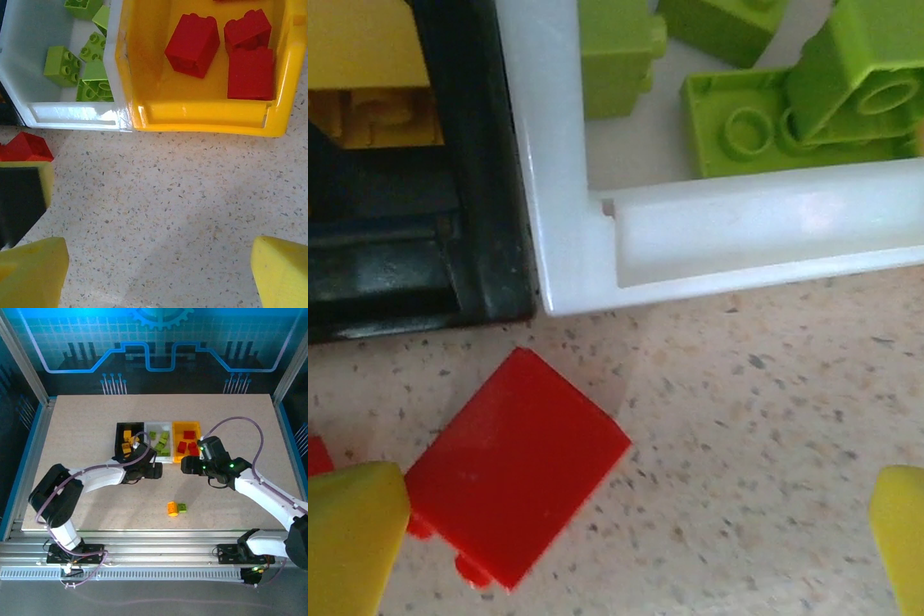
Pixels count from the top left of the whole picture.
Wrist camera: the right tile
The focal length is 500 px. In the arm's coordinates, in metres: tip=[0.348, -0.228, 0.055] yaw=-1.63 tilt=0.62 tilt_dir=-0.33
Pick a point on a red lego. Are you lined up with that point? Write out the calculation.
Red lego: pixel (517, 465)
Going straight down, the gripper lands at: (627, 479)
Offset right in the image ≈ -0.022 m
Offset up in the image ≈ 0.004 m
Image right, in the arm's axes = (cos(yaw), sin(yaw)) = (cos(-1.63), sin(-1.63)) = (-0.059, -0.998)
Image up, in the arm's axes = (-sin(yaw), cos(yaw)) = (0.998, -0.059)
Move = offset right × image right + offset up × image up = -0.022 × (-0.059, -0.998) + 0.004 × (0.998, -0.059) = (0.005, 0.022) m
Goal = tip + move = (0.348, -0.228) + (0.005, 0.022) = (0.353, -0.206) m
Length of the move = √(0.005² + 0.022²) = 0.023 m
Lined up (within 0.02 m)? 0.023 ≥ 0.02, so no
